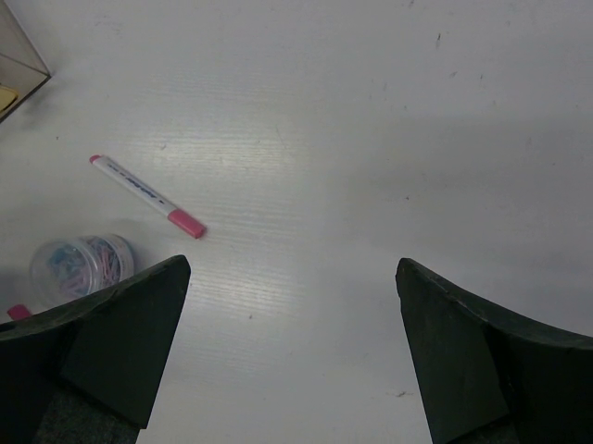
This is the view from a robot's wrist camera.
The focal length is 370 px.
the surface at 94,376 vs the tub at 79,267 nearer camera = surface at 94,376
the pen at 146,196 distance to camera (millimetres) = 319
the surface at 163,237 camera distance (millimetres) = 324
